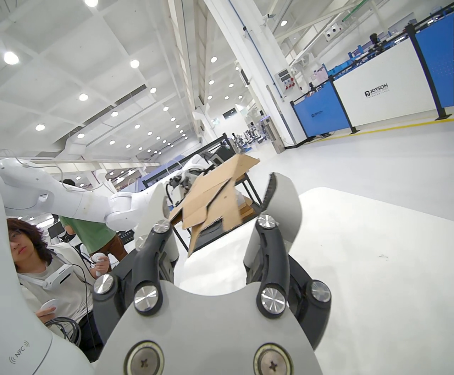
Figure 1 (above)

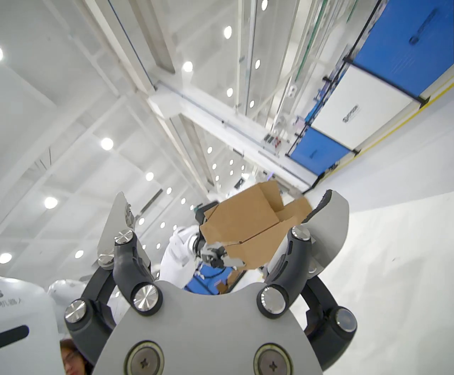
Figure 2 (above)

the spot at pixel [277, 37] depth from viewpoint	3.99m.
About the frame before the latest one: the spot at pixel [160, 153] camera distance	5.65m.
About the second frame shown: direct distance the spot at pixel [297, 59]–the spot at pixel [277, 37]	0.74m.
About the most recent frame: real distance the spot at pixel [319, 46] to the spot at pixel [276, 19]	1.19m.
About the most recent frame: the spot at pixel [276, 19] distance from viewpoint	3.65m.
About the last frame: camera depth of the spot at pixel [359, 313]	0.25m.
